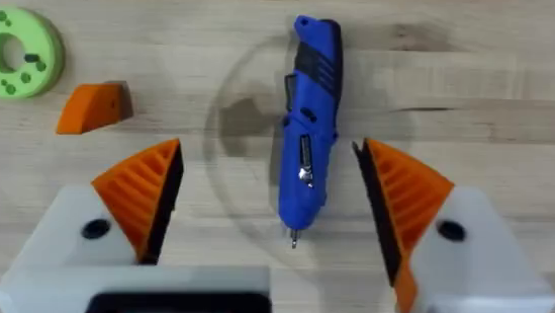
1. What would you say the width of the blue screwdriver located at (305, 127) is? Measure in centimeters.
5.1 centimeters.
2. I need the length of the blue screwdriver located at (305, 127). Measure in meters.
0.197 meters.
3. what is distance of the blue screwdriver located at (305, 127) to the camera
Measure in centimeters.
34.3 centimeters.
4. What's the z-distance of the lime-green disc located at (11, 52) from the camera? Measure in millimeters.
372 millimeters.
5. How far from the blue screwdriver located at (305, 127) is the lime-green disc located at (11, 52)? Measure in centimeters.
30.4 centimeters.
